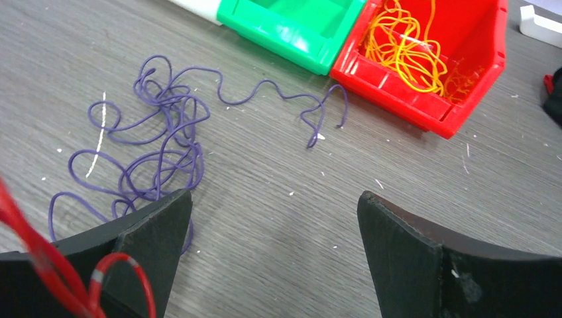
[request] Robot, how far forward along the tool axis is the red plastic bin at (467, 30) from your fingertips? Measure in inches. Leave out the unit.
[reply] 9.1
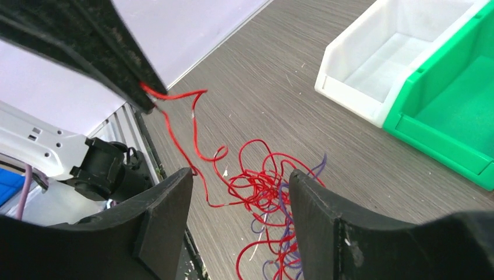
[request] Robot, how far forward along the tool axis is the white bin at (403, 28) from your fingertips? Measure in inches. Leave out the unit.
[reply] 12.4
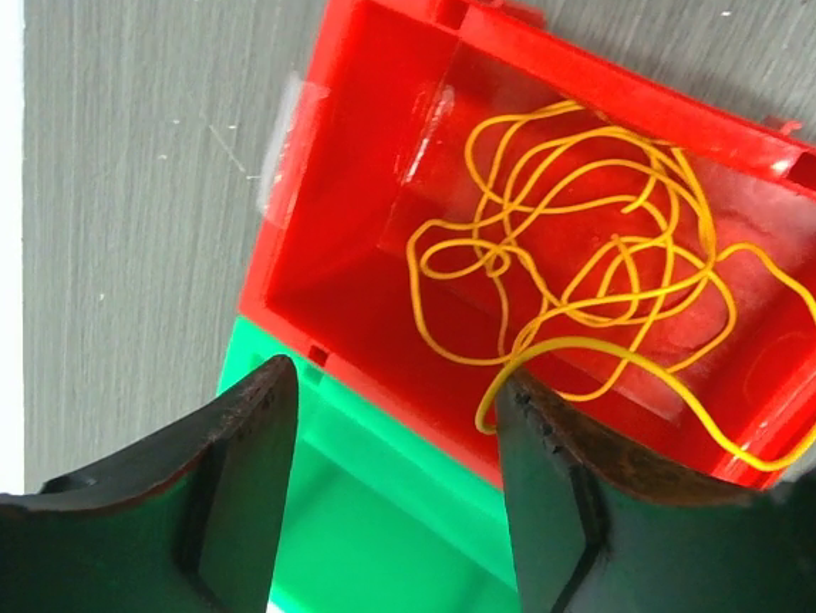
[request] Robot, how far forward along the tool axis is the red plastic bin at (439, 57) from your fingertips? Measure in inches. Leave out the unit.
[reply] 4.8
